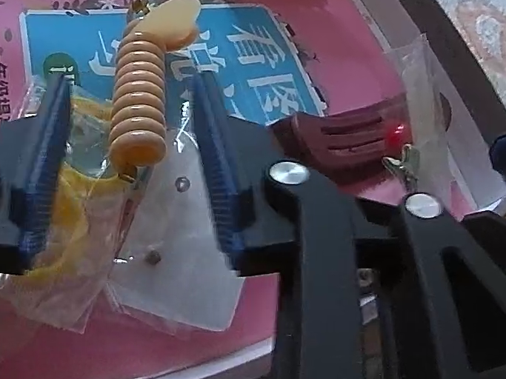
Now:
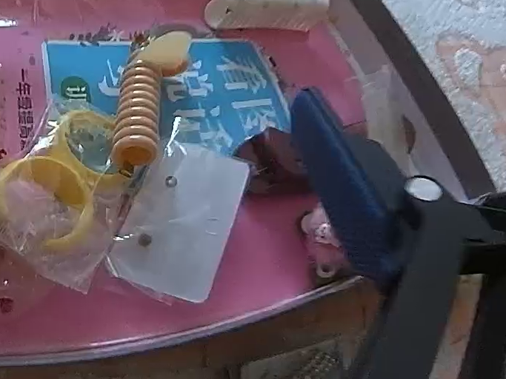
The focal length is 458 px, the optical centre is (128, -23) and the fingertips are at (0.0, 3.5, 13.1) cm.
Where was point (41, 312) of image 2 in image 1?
[27, 358]
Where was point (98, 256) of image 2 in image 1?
[96, 285]
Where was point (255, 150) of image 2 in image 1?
[280, 139]
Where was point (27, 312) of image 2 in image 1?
[10, 358]
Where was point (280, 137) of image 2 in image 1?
[309, 121]
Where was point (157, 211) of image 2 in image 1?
[166, 223]
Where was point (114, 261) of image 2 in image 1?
[116, 289]
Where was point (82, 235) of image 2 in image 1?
[75, 259]
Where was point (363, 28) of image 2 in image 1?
out of view
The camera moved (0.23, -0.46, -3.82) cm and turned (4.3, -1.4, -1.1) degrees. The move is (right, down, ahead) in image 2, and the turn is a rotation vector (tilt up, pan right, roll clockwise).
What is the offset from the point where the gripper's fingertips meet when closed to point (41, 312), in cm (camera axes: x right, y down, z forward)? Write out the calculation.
Same point in image 1: (27, 358)
Lens distortion: too large to triangulate
Depth ≈ 12.3 cm
Right of the camera ≈ -2.9 cm
Down from the camera ≈ 11.4 cm
From the fingertips = (right, down, depth) − fingertips = (-2.9, 11.4, 12.3) − (0.0, 3.5, 13.1) = (-2.9, 7.9, -0.8) cm
Between the fingers? no
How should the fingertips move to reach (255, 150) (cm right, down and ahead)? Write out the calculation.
Same point in image 1: (280, 139)
Lens distortion: large, but it has little effect on this depth
Without the rotation = (280, 139) rotated by (-4.3, 1.4, 1.1) degrees = (294, 184)
Shift in x = 294 − 255 = 39 px
Pixels from centre = 294 − 128 = 166 px
Depth = (focal length × move right − pixels from centre × move ahead) / shift = (458 × 0.23 − 166 × (-3.82)) / 39 = (105.34 − (-634.12)) / 39 = 739.46 / 39 = 19.0 cm
Right of the camera ≈ 5.7 cm
Down from the camera ≈ 7.8 cm
From the fingertips = (right, down, depth) − fingertips = (5.7, 7.8, 19.0) − (0.0, 3.5, 13.1) = (5.7, 4.3, 5.9) cm
Between the fingers? no
